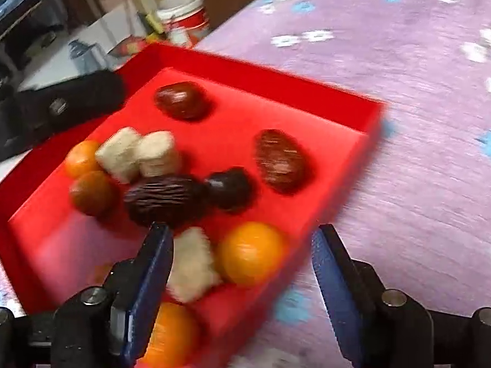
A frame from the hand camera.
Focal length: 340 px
Q: What's the minimum gripper opening that fits around the dark fruit at (x=231, y=189)? In m, please.
A: 0.027
Q: Kindly provide the distance between the red tray at (x=50, y=249) and the dark fruit at (x=231, y=189). In m, please.
A: 0.153
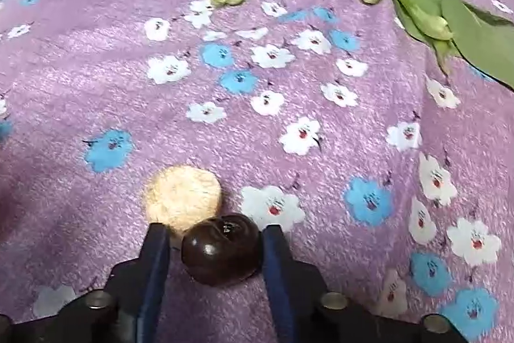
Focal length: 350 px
Q: What's the minimum gripper opening that fits around the dark round fruit at (x=221, y=249)? In m, please.
A: 0.027
Q: Kindly provide the distance between the dark round fruit at (x=221, y=249) and the purple flower-printed cloth at (x=448, y=157). In m, please.
A: 0.120
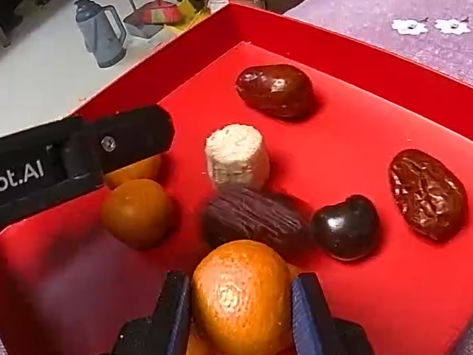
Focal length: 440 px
Q: Kindly provide the distance between the dark fruit at (x=346, y=228) and the orange at (x=243, y=310). In m, please.
A: 0.072
